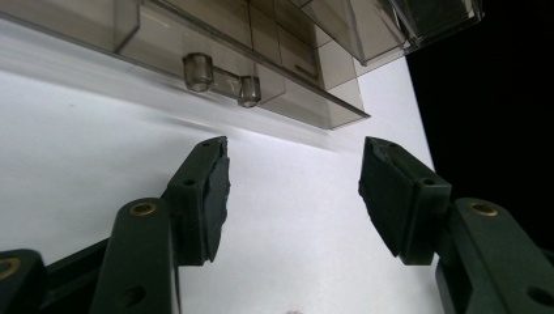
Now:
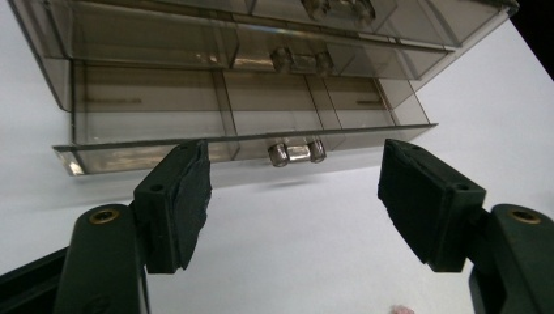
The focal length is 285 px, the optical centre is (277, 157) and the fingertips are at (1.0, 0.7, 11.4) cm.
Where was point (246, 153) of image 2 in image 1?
[142, 55]
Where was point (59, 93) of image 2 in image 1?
out of view
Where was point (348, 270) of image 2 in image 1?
[248, 261]
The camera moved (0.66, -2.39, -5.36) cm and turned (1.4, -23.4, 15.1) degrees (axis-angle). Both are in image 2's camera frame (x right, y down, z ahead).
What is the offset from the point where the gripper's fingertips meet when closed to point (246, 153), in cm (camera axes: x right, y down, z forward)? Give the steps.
Match in image 1: (142, 55)
Lens distortion: small
With the camera's turn undone = (142, 55) rotated by (-1.4, 23.4, -15.1) degrees = (249, 93)
Disparity in y = 93 - 153 = -60 px
Pixels from centre = 93 - 157 = -64 px
Depth = (focal length · move down - pixels from centre · move ahead) / disparity = (285 · (-2.39) - (-64) · (-5.36)) / (-60) = (-681.15 - 343.04) / (-60) = -1024.19 / (-60) = 17.1 cm
Right of the camera = (x - centre x) · depth / focal length = (246 - 277) · 17.1 / 285 = -1.9 cm
Down from the camera = (y - centre y) · depth / focal length = (153 - 157) · 17.1 / 285 = -0.2 cm
Offset = (right, down, depth) - fingertips = (-1.9, -0.2, 17.1) - (1.0, 0.7, 11.4) = (-2.9, -0.9, 5.7) cm
If I closed now, would that point be between the fingertips? no
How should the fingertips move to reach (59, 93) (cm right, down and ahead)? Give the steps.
Match in image 1: out of view, so can't triangulate
Estimated depth ≈ 13.2 cm
Right of the camera = (x - centre x) · depth / focal length = (59 - 277) · 13.2 / 285 = -10.1 cm
Down from the camera = (y - centre y) · depth / focal length = (93 - 157) · 13.2 / 285 = -3.0 cm
Offset = (right, down, depth) - fingertips = (-10.1, -3.0, 13.2) - (1.0, 0.7, 11.4) = (-11.1, -3.7, 1.8) cm
If I closed now, would that point be between the fingertips? no
